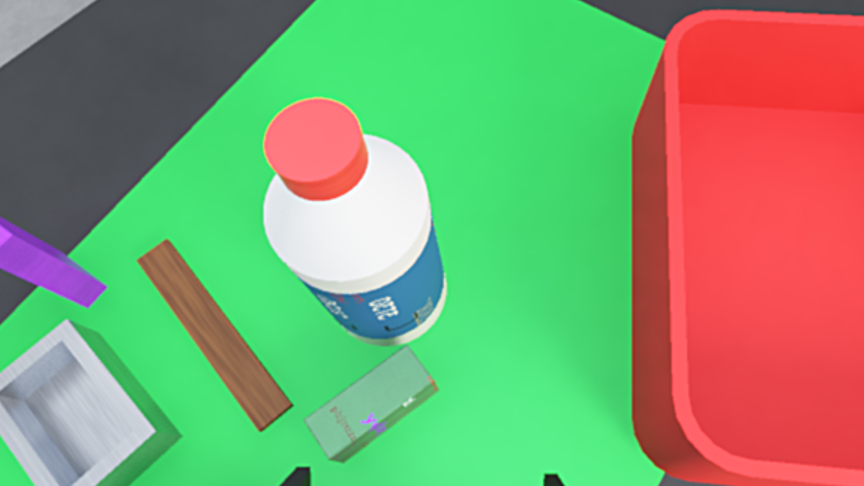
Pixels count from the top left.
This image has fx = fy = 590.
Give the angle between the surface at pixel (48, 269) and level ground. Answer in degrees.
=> 90°.
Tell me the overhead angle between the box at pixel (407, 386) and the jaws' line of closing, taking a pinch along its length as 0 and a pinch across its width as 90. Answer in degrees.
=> 38°.
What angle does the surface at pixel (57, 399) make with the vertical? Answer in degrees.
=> 90°.
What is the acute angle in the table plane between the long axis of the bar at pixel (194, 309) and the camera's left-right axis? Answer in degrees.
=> 50°.
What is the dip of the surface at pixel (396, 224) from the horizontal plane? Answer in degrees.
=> 57°.
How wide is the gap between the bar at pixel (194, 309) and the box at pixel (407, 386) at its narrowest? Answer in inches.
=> 0.7 in.
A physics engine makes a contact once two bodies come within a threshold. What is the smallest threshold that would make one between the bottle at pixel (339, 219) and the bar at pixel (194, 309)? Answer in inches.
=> 1.7 in.
